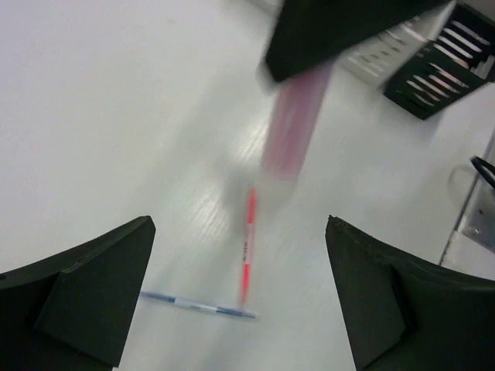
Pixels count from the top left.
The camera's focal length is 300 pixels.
- Give the along-axis distance from the fingertip plane to the blue pen located at 197,304. Report lengths in cm. No need to be exact. Leave out the unit.
= 4
- Suppose you drive the end effector forward by 4 centimeters. Would you still come up short of the red pen located at 247,247? (Y/N)
= Y
- Which direction and how far sideways to align the fingertips with the blue pen located at 197,304 in cm? No need to be exact. Leave out the unit. Count right as positive.
= -5
